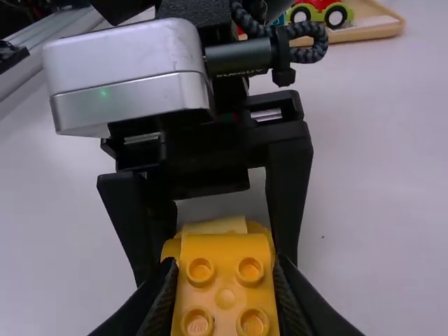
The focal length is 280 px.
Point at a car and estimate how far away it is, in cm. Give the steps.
Location: (334, 13)
Endpoints: (287, 14), (353, 14)
Span in the image = 353 - 287 = 66 px
True span ≈ 9.0 cm
Depth = focal length * true span / span in the image = 280 * 9.0 / 66 = 38.2 cm
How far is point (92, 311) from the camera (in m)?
0.15
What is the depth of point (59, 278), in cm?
16.5
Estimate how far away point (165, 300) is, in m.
0.08
